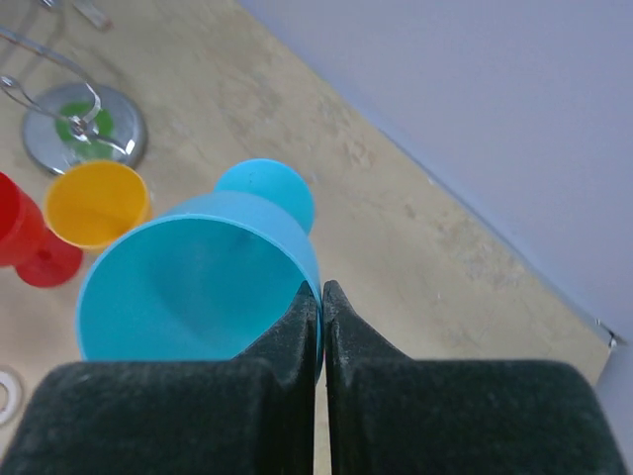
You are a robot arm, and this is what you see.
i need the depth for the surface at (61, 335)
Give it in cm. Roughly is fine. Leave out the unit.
46

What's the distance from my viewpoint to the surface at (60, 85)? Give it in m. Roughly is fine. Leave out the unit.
0.51

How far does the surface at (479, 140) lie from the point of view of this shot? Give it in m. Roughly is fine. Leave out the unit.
0.54

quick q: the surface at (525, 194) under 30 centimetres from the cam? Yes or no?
no

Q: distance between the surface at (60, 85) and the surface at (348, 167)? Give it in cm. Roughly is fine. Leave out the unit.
41

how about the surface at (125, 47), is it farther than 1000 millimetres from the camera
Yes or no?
no

